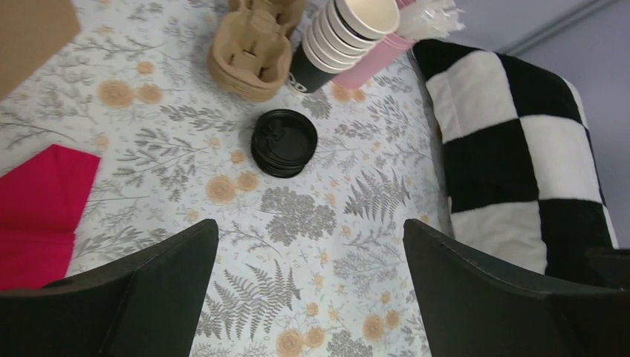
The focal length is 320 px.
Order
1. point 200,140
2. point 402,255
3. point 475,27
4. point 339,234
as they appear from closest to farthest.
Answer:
1. point 200,140
2. point 339,234
3. point 402,255
4. point 475,27

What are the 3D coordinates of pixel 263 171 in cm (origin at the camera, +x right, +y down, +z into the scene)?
(-7.8, -1.5, 46.9)

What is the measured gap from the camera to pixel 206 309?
408 mm

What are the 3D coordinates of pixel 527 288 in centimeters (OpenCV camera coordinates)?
(4.4, 2.2, 6.6)

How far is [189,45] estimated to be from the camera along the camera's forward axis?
0.48 metres

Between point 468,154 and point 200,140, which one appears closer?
point 200,140

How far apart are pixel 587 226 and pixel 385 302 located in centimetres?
36.1

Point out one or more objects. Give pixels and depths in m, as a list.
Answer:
- cardboard cup carrier (252, 44): 0.466 m

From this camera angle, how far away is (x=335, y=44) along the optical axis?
41.5 cm

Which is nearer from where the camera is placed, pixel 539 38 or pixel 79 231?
pixel 79 231

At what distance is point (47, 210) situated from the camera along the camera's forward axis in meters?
0.35

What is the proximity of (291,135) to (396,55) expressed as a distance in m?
0.21

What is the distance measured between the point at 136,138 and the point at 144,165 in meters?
0.04

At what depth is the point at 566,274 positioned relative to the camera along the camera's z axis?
1.668 feet

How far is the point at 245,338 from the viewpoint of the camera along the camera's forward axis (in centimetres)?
42.3

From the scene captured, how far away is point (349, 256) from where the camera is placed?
1.723ft

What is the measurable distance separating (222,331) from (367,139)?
1.300 ft

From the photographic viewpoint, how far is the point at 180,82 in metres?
0.46
